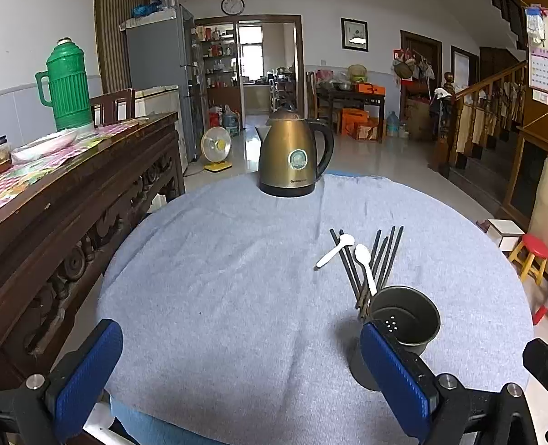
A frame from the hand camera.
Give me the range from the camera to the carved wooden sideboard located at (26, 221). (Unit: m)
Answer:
Approx. 0.258 metres.
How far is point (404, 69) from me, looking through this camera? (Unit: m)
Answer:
Approx. 4.161 metres.
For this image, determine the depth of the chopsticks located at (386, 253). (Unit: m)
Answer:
Approx. 0.523 metres.
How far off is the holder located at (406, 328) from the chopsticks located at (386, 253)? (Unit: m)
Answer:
Approx. 0.241 metres.
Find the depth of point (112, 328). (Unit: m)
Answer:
Approx. 0.087 metres.
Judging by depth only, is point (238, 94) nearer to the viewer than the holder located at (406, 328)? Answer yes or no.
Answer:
No.
